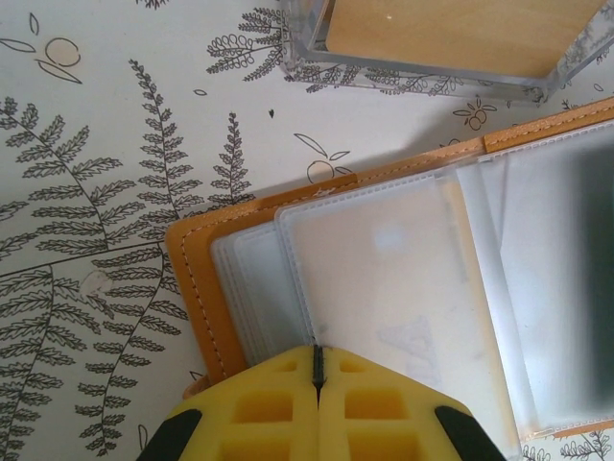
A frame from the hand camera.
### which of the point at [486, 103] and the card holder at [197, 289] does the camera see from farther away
I think the point at [486, 103].

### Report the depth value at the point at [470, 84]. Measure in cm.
The depth is 13.2 cm.

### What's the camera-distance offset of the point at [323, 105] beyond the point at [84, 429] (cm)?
My estimate is 2.3 cm.

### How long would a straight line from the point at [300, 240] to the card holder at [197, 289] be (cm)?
My estimate is 3.0 cm.

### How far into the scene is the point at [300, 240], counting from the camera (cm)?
Roughly 9.8 cm.

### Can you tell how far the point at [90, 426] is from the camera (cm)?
It's roughly 9.2 cm from the lens.

